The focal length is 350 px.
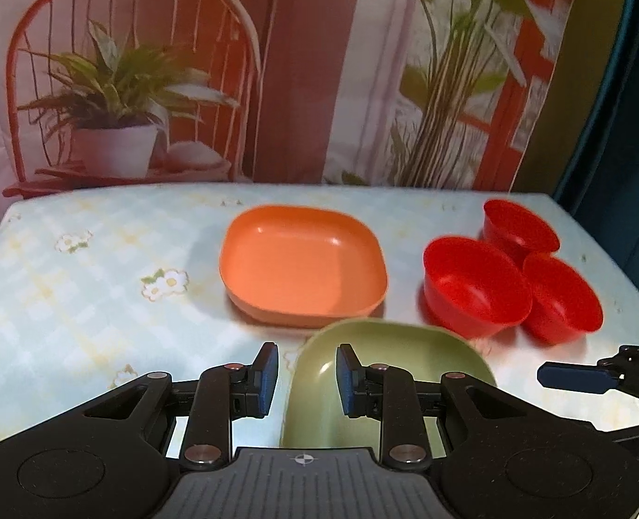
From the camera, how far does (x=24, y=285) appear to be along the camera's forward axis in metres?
0.258

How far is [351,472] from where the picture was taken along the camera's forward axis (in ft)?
0.181

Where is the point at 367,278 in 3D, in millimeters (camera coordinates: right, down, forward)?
(46, 18, 330)

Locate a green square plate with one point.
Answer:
(409, 364)

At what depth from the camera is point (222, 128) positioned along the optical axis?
1.561 ft

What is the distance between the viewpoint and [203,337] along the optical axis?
26.5 centimetres

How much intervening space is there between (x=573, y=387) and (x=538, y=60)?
1.858 feet

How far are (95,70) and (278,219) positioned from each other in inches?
13.74

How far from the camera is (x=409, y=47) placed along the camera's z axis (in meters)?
0.434

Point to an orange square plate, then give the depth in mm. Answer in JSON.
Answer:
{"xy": [303, 263], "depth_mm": 346}

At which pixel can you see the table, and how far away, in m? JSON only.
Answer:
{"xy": [78, 304], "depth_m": 0.260}

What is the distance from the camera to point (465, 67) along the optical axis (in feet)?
1.494

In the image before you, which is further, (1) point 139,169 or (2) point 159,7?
(1) point 139,169

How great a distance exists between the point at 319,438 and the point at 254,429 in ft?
0.147

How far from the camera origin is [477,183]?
0.608m

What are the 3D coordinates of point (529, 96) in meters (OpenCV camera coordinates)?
(0.387, -0.299, 0.503)

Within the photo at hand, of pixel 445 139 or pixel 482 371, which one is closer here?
pixel 482 371

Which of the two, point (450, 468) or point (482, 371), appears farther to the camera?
point (482, 371)

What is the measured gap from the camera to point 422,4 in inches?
15.24

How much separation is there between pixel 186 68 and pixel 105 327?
35.2 cm
